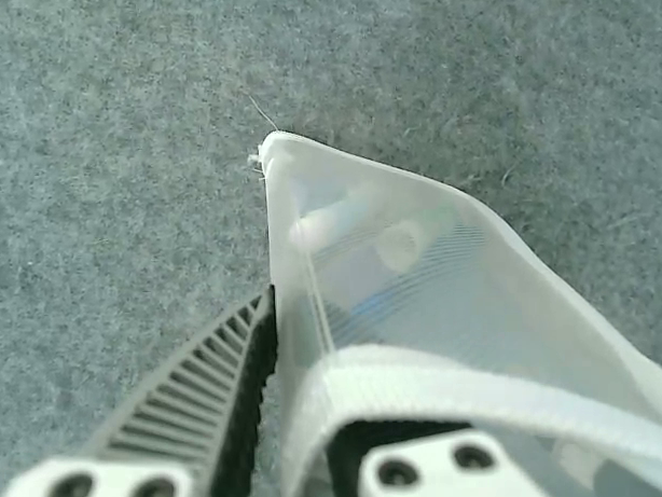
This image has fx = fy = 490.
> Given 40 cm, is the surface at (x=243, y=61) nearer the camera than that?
yes
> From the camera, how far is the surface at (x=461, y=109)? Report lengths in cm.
29.0
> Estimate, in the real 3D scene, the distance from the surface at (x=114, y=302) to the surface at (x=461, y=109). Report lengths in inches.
8.8
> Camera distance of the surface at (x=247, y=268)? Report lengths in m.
0.270
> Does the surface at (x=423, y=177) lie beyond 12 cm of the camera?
yes
